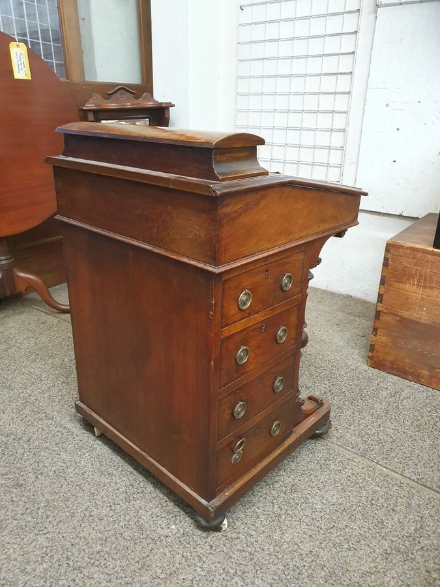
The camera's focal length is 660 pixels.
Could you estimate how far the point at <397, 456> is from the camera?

162.1 cm.

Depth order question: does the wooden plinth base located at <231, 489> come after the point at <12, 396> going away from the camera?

No.

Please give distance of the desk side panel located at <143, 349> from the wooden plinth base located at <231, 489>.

34.5 cm.

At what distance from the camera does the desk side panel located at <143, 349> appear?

139.7 cm.

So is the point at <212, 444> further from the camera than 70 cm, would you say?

Yes.

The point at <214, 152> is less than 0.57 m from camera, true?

No.

